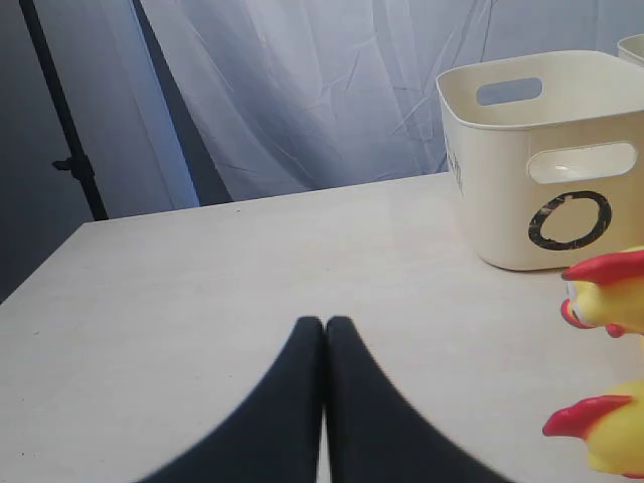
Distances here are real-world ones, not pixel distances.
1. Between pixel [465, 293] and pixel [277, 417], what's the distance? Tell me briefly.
Estimated: 40 centimeters.
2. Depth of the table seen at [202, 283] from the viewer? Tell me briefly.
It's 54 centimeters away.
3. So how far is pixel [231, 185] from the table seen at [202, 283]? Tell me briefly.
That's roughly 49 centimeters.
